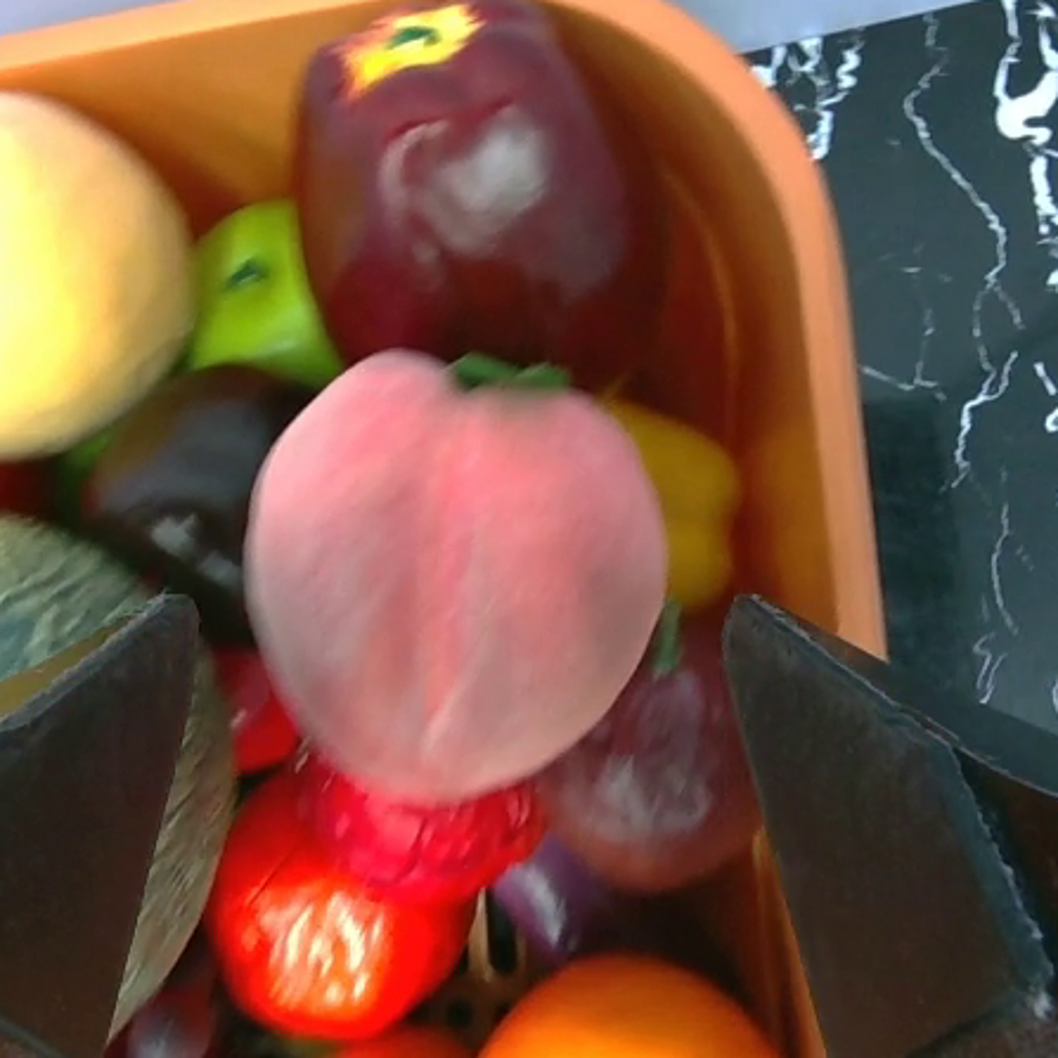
To grasp the red fruit at <455, 555>, the gripper must open about 6.9 cm.
The orange fruit at <614, 1004> and the red fruit at <455, 555> differ in depth, and the closer of them is the red fruit.
